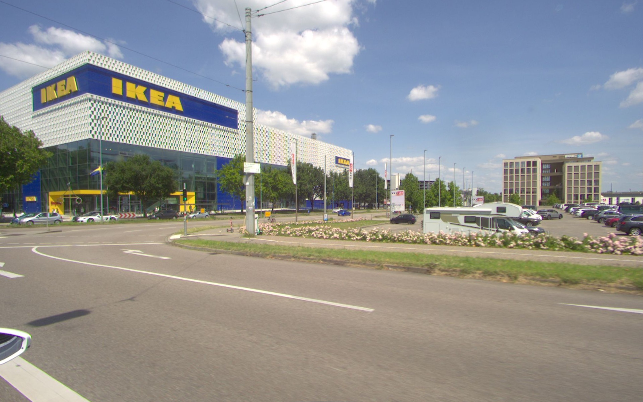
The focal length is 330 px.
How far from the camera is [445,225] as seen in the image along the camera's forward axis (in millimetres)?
24765

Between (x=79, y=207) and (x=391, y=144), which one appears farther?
(x=79, y=207)

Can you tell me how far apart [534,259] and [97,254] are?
46.5 feet

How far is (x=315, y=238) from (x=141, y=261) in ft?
27.0

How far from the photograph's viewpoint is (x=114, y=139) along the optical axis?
70.3 metres

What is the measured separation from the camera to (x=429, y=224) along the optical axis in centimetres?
2545

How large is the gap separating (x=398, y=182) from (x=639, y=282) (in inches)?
2852

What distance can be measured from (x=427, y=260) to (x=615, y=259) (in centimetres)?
527

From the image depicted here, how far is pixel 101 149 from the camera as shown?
39488 millimetres

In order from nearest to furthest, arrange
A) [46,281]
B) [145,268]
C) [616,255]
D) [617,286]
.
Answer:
[617,286] < [46,281] < [145,268] < [616,255]

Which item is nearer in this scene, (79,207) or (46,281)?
(46,281)

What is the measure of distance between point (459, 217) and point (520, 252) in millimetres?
14250

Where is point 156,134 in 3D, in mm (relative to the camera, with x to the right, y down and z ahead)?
(-39614, -16665, 78975)

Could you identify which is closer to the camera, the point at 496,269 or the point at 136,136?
the point at 496,269

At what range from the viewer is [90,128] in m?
66.6

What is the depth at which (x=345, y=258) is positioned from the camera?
9.32 metres

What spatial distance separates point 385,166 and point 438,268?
62.7m

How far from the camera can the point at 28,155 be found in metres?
50.6

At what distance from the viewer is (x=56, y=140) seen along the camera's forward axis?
75.2m

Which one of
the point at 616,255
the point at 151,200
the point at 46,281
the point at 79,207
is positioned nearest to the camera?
the point at 46,281

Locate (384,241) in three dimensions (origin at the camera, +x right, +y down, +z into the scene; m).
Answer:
(2.67, 1.42, 14.03)

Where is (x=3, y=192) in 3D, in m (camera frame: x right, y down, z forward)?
(-48.23, -2.12, 49.75)

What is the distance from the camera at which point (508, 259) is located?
8.58 meters
